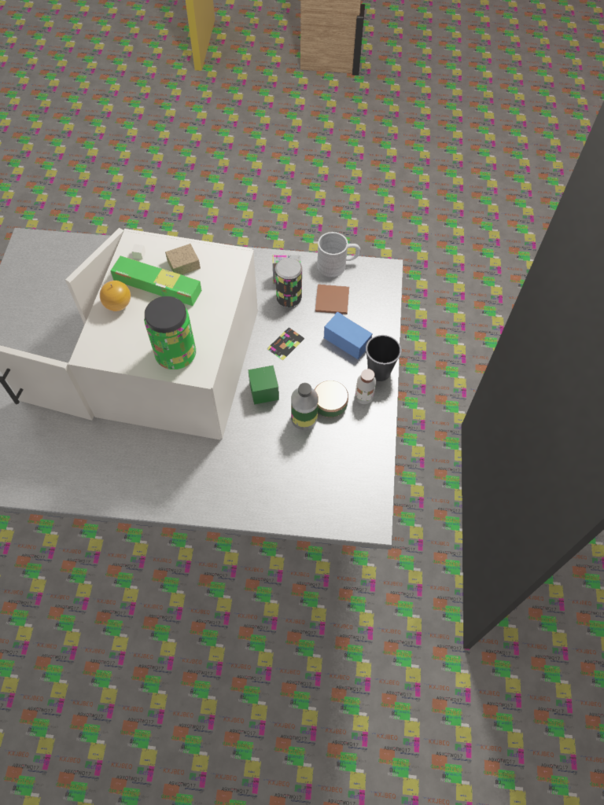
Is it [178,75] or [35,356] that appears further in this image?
[178,75]

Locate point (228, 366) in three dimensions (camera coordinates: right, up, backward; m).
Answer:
(-0.161, 0.079, -1.578)

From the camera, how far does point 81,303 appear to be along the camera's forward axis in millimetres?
1658

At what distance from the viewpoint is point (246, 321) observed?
170.0 centimetres

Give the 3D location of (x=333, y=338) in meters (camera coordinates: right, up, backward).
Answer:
(0.076, 0.158, -1.767)

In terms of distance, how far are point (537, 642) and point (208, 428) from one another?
1.40 metres

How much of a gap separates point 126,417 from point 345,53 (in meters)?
2.72

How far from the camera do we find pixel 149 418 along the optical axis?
1.63 meters

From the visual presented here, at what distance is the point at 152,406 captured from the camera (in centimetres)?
157.3

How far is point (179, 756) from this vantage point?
7.056 feet

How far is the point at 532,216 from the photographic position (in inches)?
127.18

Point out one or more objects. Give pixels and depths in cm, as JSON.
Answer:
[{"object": "block", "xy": [347, 335], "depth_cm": 173.9}, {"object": "tile", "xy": [332, 299], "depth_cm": 184.5}]

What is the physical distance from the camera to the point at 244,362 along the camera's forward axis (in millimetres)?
1759

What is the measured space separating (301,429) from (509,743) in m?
1.26

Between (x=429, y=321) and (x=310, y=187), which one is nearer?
(x=429, y=321)

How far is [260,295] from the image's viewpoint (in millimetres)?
1858

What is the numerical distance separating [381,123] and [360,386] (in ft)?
7.58

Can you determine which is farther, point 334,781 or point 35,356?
point 334,781
